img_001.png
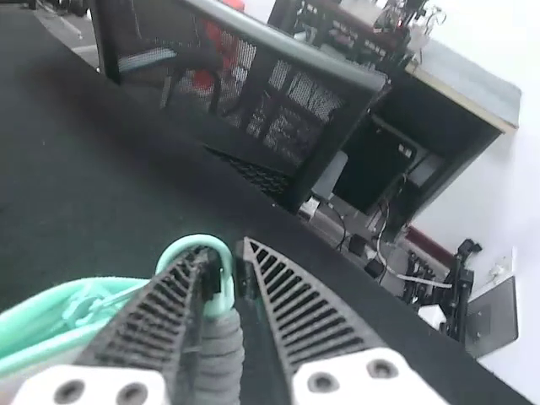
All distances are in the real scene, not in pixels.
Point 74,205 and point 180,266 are 33.0 cm apart.
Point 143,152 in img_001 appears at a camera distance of 49.6 cm.
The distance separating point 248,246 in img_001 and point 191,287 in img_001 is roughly 3.0 cm.
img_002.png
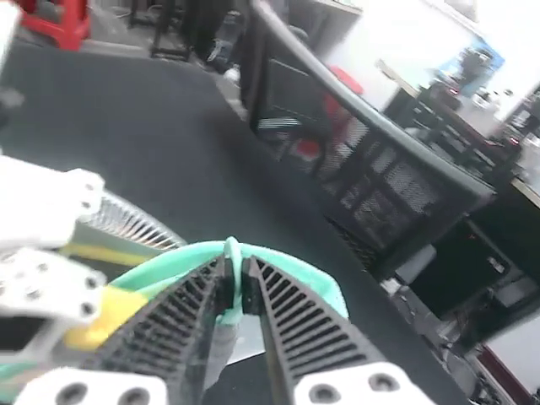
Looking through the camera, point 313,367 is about 8.8 cm away.
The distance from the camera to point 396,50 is 210.0 cm.
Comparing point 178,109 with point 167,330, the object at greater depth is point 178,109.
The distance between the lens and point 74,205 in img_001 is 40.1 cm.
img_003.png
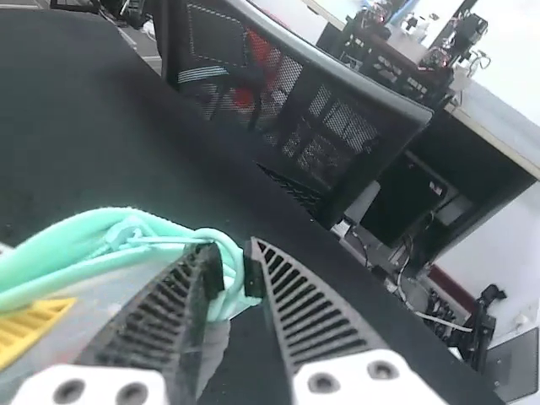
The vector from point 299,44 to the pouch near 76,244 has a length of 48.8 cm.
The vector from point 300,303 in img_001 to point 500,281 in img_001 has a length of 152.9 cm.
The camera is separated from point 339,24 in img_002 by 231.5 cm.
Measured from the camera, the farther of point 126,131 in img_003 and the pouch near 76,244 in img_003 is point 126,131 in img_003.
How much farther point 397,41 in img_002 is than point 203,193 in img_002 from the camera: 156.7 cm.
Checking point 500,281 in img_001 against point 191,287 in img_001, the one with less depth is point 191,287 in img_001.
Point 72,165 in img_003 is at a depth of 43.4 cm.
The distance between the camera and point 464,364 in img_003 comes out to 45.9 cm.
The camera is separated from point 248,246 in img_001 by 13.3 cm.
